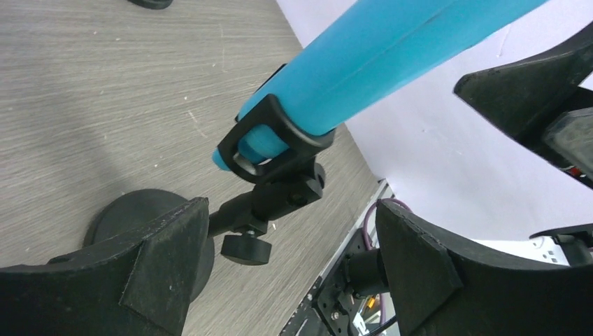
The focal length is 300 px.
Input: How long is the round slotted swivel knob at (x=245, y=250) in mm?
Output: 27
